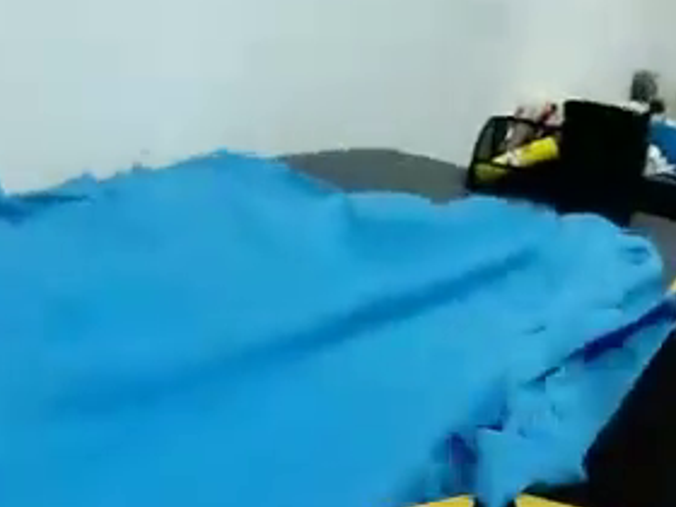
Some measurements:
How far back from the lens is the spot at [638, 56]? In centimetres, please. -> 181.6 cm
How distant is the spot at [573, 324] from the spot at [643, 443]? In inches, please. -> 3.5 in
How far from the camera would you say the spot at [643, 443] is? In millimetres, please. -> 167 mm
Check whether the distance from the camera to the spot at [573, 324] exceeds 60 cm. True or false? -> False
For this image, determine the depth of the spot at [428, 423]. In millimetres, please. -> 178 mm
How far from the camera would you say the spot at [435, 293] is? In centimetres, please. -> 28.6 cm
